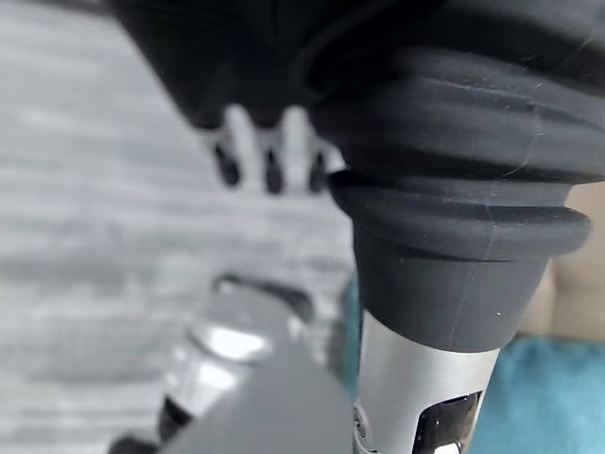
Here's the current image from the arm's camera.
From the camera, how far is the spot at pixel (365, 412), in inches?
4.6 inches
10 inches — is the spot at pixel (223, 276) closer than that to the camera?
no
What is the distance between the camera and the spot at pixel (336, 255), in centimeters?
60.0 centimeters
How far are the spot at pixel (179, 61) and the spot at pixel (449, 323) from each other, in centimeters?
11.1 centimeters
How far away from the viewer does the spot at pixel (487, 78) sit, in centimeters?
6.4 centimeters
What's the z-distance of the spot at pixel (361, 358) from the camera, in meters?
0.116 meters
